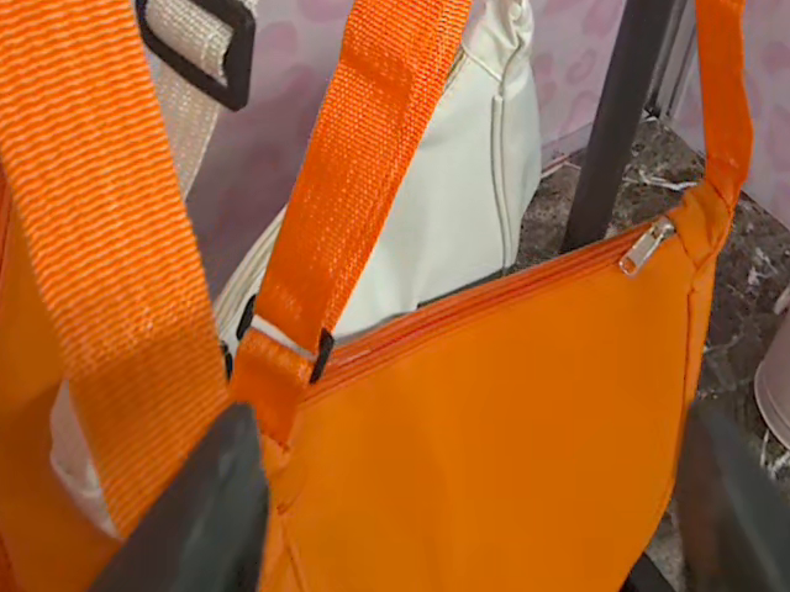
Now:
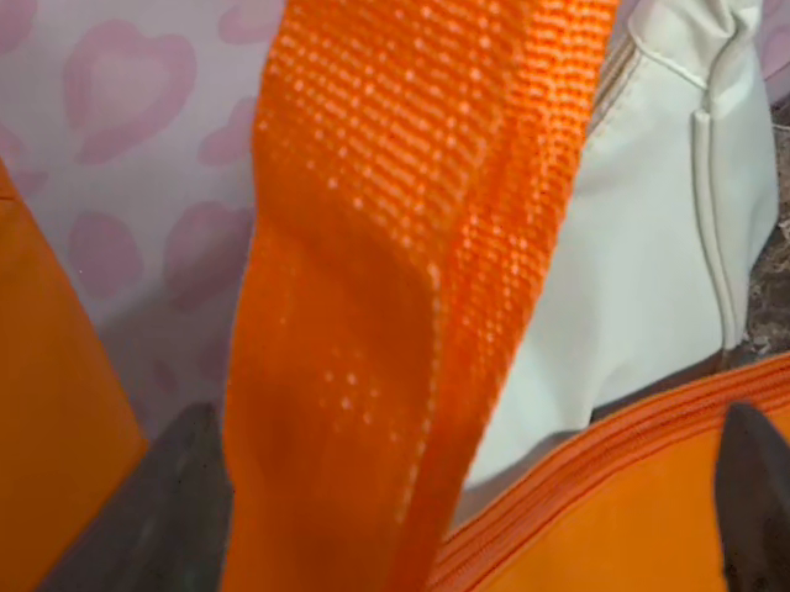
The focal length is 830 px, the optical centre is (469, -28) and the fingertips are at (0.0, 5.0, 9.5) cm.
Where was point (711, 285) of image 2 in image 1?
[497, 215]
